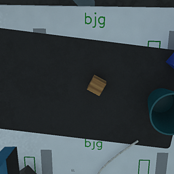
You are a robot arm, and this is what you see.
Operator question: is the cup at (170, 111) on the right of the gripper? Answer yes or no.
Yes.

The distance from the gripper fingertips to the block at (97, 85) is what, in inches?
Approximately 11.1 inches.

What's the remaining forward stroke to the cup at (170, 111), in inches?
About 11.5 inches, forward only.

